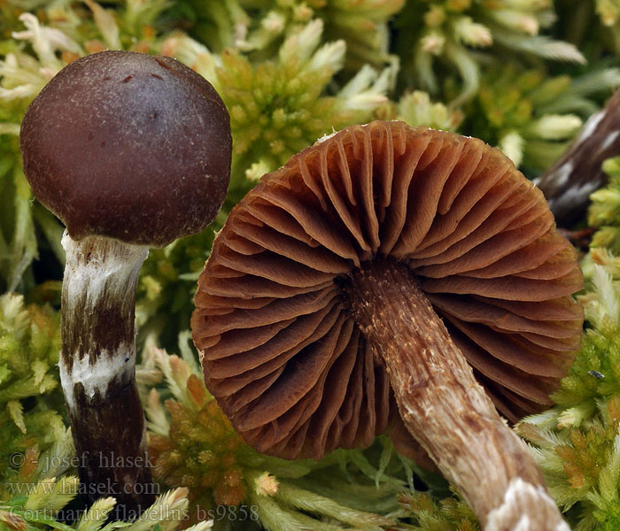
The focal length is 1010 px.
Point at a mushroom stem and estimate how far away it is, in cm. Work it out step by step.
Pixel: (104, 370)
Endpoints: (93, 237), (120, 516)
Apparent span = sqrt((120 - 93)^2 + (516 - 237)^2) = 280 px
Physical span ≈ 2.0 cm
Distance from the camera = focal length * physical span / apparent span = 1010 * 2.0 / 280 = 7.2 cm
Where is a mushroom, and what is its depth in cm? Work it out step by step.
Pixel: (112, 214)
Endpoints: (95, 497), (134, 55)
Apparent span = sqrt((134 - 95)^2 + (497 - 55)^2) = 444 px
Physical span ≈ 2.8 cm
Distance from the camera = focal length * physical span / apparent span = 1010 * 2.8 / 444 = 6.4 cm
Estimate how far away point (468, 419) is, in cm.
6.7
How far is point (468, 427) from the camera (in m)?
0.066
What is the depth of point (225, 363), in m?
0.075
